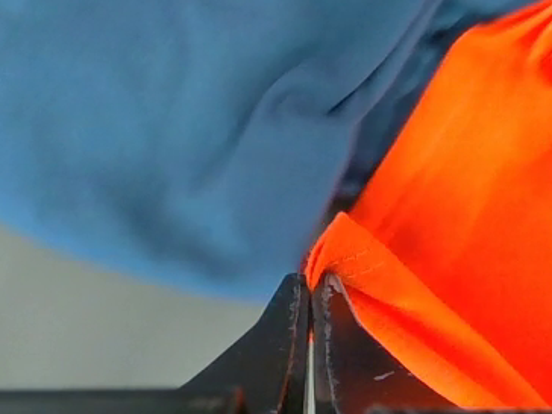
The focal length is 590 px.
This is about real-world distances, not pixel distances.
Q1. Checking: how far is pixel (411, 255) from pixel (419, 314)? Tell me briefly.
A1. 0.031 m

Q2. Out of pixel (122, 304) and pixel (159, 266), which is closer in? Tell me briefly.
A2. Going with pixel (159, 266).

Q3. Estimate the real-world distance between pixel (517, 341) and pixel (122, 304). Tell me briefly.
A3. approx 0.149 m

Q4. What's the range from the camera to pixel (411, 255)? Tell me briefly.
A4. The camera is 0.193 m from pixel (411, 255).

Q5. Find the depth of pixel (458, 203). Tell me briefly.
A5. It's about 0.191 m away.

